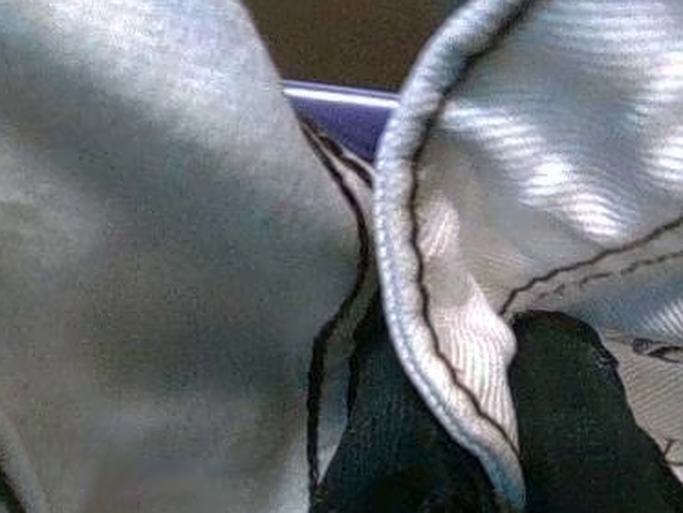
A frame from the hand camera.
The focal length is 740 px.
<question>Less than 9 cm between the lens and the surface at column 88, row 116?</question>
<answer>yes</answer>
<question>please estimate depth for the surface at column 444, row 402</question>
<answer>roughly 6.2 cm</answer>
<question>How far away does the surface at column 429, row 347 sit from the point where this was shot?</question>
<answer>roughly 6.3 cm</answer>
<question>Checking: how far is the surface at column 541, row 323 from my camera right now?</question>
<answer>roughly 7.3 cm</answer>
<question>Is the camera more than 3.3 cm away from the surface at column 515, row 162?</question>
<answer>yes</answer>
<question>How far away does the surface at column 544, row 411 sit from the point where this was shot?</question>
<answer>roughly 6.3 cm</answer>
